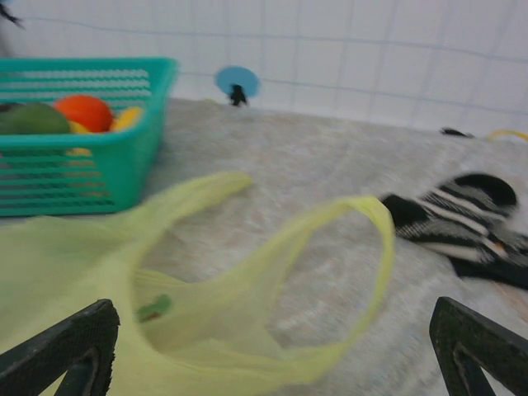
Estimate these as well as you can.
The gripper's remaining advance to be level with the teal basket near (x=46, y=179) is 20.1cm.
To line the gripper up with the bag near (x=208, y=344), it should move 4.5cm left and 12.0cm down.
The horizontal offset in the image from the tool tip to the teal basket near (x=46, y=179) is 20.9cm left.
Along the tool axis, the bag near (x=208, y=344) sits beyond the tool tip by 8.9cm.
